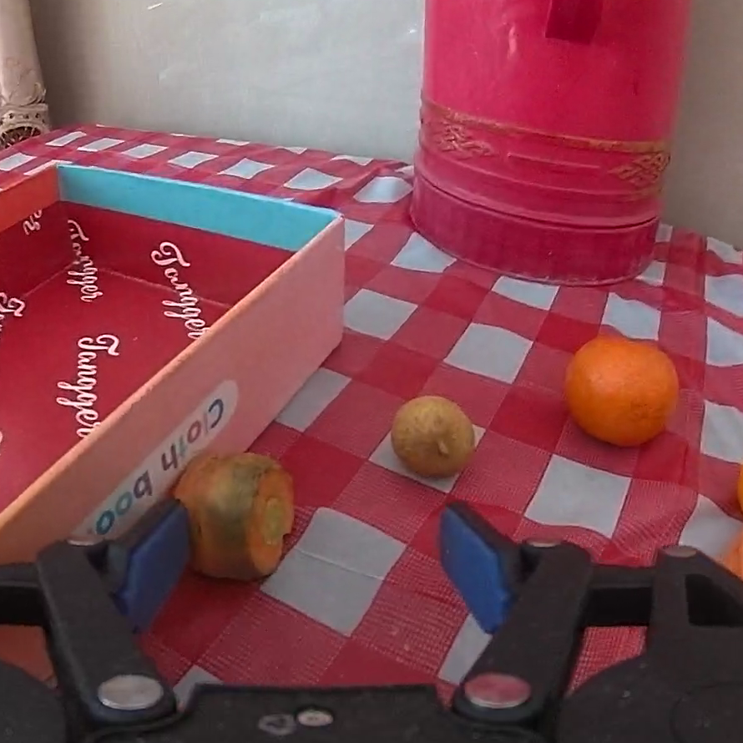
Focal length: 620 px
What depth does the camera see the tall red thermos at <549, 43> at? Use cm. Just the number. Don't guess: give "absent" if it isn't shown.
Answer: 23.4
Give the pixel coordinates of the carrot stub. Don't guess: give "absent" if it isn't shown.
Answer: <240, 502>
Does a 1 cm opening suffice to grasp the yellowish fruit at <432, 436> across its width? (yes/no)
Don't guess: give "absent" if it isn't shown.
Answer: No.
